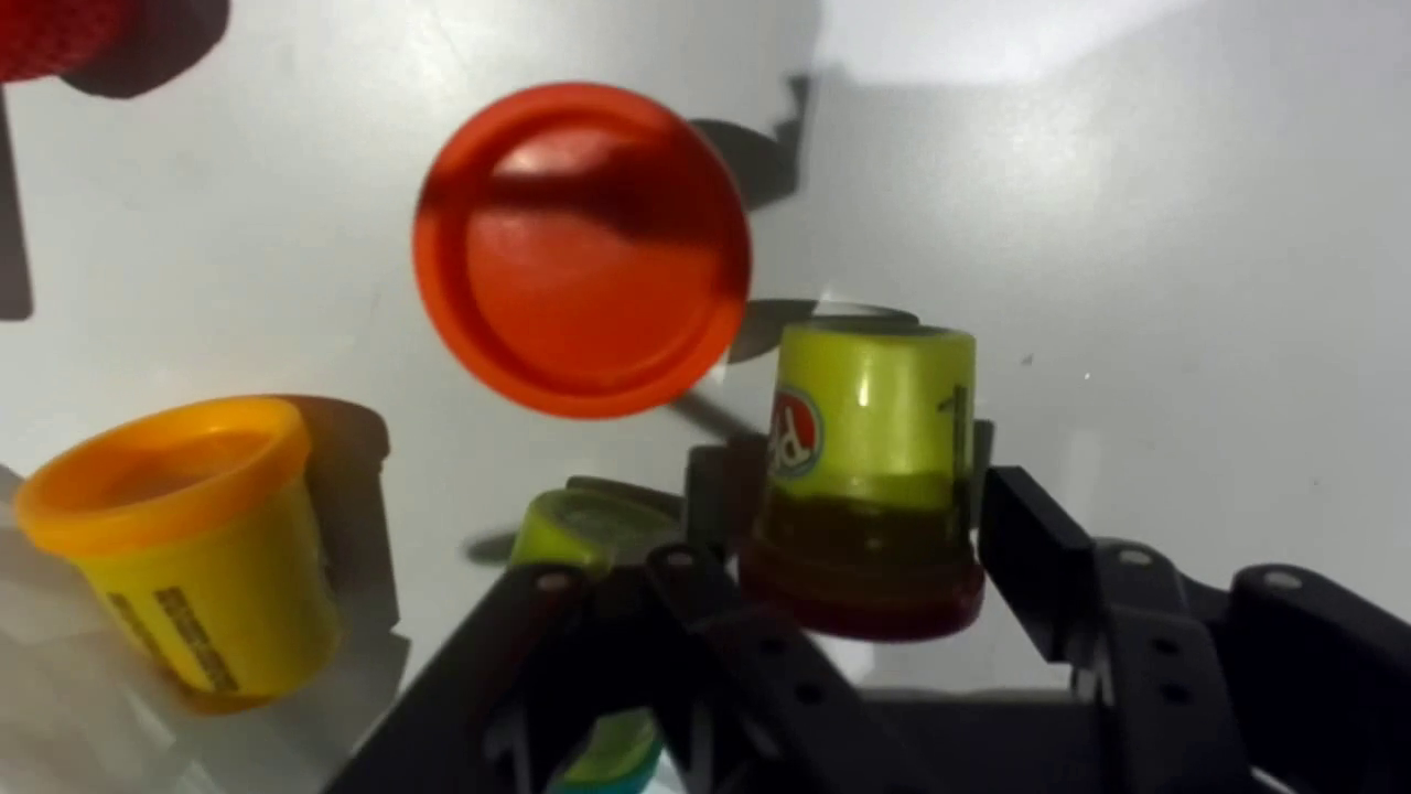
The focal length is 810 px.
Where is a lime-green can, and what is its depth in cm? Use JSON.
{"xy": [872, 419], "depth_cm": 14.6}
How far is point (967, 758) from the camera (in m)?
0.087
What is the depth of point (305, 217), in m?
0.173
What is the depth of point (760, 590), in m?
0.154
